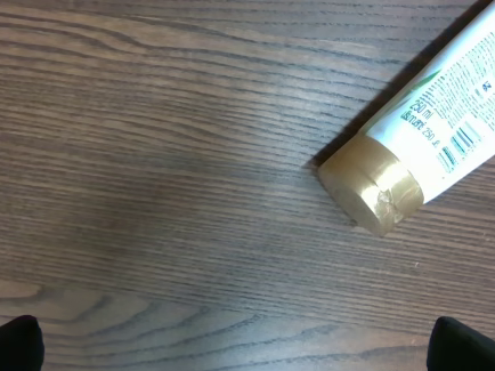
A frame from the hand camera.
* **Camera frame vertical offset sign from the tool axis for the barcode:** Up
* **required lateral move for the cap:** Right
* **lateral move to align with the barcode:** Right 110 mm
* **the barcode forward distance from tips along the tool axis:** 96 mm
